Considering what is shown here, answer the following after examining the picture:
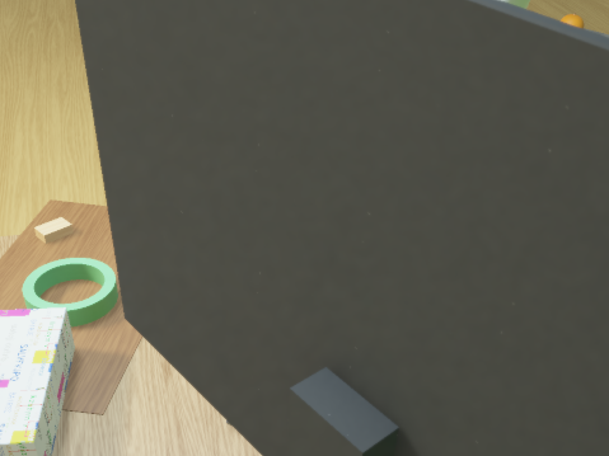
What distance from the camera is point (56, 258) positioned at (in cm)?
92.7

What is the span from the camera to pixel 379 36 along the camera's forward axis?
276 millimetres

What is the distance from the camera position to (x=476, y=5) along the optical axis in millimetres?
237

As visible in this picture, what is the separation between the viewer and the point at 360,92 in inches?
11.58

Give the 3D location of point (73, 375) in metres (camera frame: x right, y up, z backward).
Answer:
(-0.238, -0.153, -0.758)

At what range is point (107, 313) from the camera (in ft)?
2.762

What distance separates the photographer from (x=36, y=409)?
25.34 inches

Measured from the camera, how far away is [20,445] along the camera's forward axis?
0.614 metres

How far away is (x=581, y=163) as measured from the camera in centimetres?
22.4

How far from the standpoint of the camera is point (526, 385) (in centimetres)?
27.3

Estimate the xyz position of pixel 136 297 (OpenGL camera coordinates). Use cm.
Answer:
(-13.0, -5.5, -57.2)
